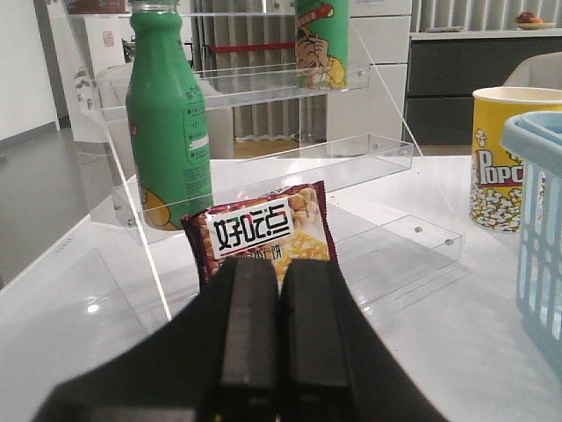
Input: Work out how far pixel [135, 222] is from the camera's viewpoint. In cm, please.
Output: 35.4 centimeters.
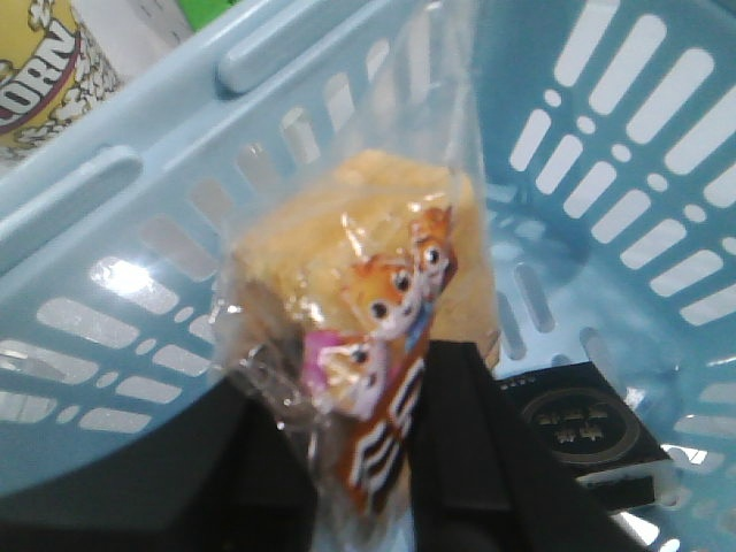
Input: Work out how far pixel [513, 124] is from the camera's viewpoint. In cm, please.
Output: 28.0 centimeters.
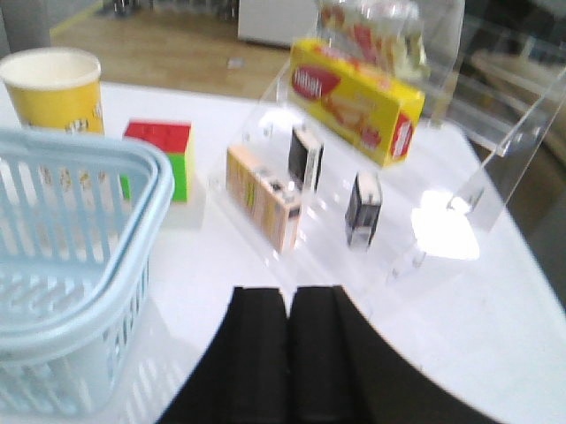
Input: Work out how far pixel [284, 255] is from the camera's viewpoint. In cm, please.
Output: 57.5 centimeters.
